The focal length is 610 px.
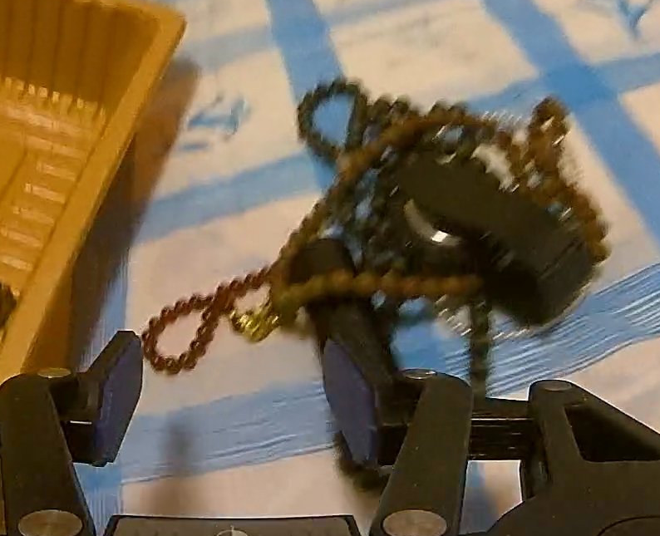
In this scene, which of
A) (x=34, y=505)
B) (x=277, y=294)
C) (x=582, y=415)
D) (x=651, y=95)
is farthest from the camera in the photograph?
(x=651, y=95)

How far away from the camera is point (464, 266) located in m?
0.204

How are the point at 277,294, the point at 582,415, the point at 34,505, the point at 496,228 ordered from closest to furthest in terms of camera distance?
1. the point at 34,505
2. the point at 582,415
3. the point at 496,228
4. the point at 277,294

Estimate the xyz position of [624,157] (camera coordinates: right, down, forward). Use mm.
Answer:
(121, -41, 230)

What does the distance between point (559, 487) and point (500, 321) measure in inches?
5.51

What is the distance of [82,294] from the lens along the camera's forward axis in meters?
0.250

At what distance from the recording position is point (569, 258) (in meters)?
0.181

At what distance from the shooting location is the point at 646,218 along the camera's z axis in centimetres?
21.1

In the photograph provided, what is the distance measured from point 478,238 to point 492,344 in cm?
3.5

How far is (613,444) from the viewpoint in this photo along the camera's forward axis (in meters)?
0.080

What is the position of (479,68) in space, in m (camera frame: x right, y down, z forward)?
(0.074, -0.093, 0.282)

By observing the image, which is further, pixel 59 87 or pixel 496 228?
pixel 59 87

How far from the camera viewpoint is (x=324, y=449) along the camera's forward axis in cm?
18.9

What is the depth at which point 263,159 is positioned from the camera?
277 mm

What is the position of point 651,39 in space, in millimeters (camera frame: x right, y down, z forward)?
(166, -107, 268)

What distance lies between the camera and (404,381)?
9.7 centimetres

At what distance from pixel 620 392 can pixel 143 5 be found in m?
0.283

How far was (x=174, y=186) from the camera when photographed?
10.95 inches

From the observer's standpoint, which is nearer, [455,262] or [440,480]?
[440,480]

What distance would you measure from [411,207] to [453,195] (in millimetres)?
16

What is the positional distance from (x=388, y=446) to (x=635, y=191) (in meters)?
0.176

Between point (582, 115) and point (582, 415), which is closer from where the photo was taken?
point (582, 415)
